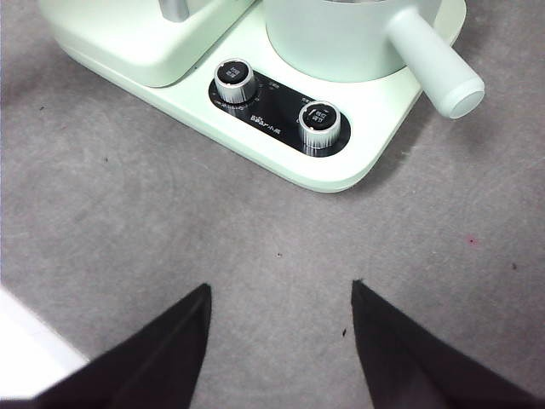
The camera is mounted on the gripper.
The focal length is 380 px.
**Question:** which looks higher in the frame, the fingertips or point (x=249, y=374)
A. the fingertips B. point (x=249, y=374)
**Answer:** A. the fingertips

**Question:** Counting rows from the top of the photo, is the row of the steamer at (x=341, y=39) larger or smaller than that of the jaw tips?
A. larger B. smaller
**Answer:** B. smaller

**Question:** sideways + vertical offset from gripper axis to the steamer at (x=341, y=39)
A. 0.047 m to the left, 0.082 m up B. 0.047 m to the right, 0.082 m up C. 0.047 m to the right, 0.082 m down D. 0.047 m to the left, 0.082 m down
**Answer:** B. 0.047 m to the right, 0.082 m up

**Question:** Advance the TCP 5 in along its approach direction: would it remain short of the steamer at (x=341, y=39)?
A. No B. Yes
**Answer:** B. Yes

